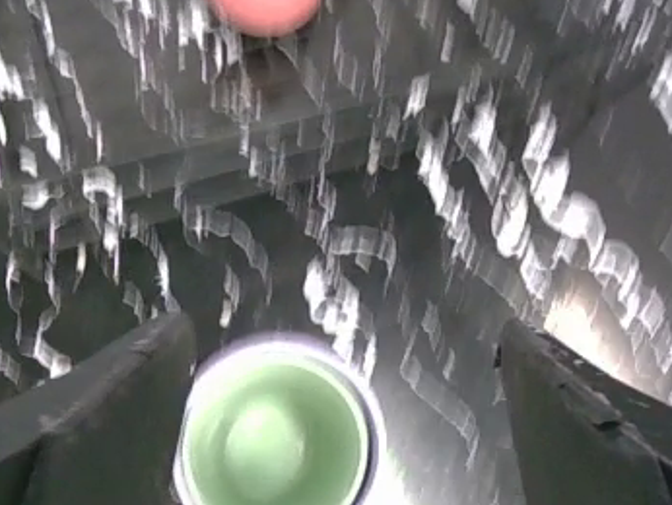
How far does the camera sit from the upright lavender cup at column 274, row 449? Give it in millimetres. 380
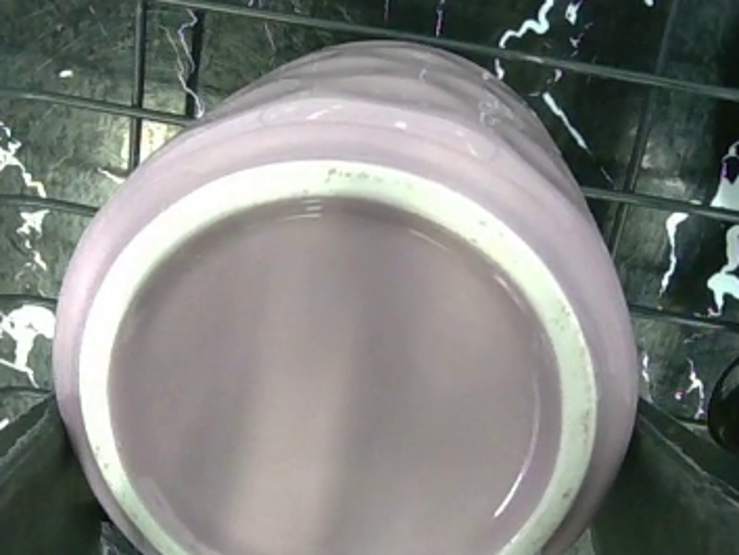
How far does the camera sit from the upside-down mauve cup at column 343, row 387? Give it in millimetres. 110
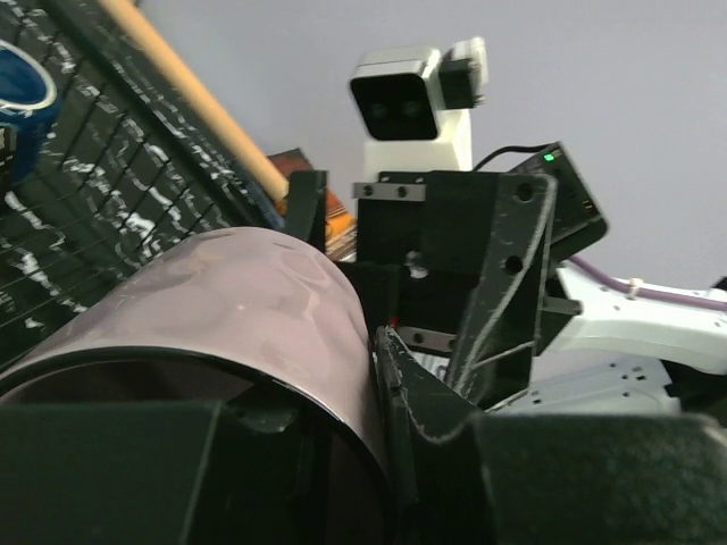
How far does the camera sit from the cup at column 227, row 307? Give it in millimetres. 88
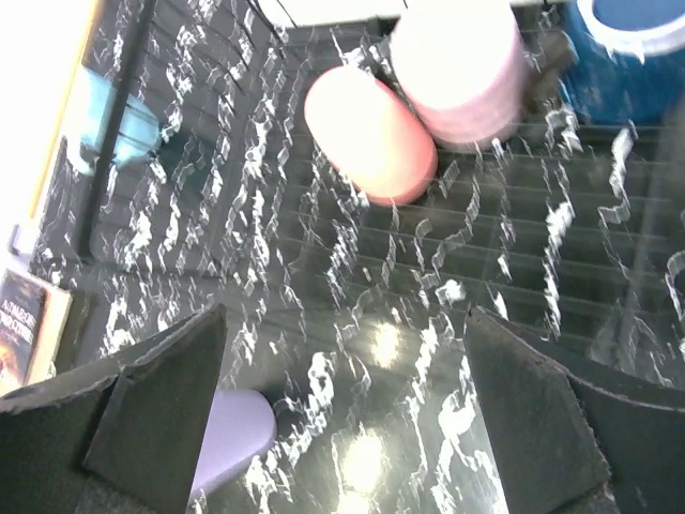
How far does the camera sit from the salmon pink cup at column 369, row 134? Give it in millimetres. 291
